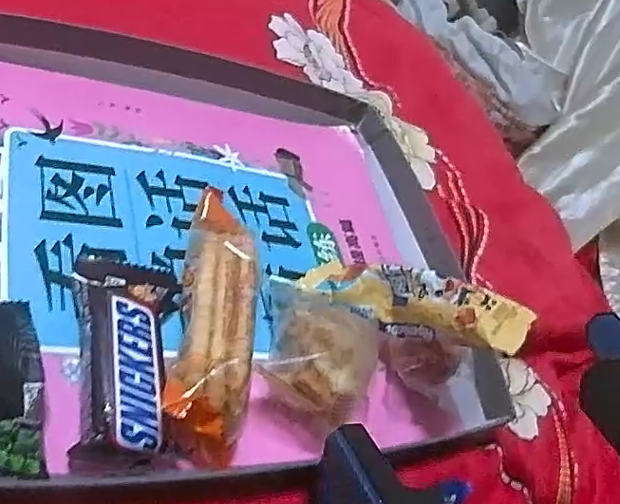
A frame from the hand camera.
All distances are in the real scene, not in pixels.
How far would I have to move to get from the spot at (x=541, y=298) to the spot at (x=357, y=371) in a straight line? approximately 23.9 cm
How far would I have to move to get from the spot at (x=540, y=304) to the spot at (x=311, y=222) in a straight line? approximately 20.1 cm
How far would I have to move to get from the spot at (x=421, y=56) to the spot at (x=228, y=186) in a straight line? approximately 42.0 cm
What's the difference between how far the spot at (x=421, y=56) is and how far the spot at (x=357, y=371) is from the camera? approximately 39.8 cm
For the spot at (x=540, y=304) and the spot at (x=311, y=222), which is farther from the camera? the spot at (x=540, y=304)
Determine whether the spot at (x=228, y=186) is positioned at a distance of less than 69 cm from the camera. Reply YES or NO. YES
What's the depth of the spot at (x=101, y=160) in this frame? approximately 26.4 cm
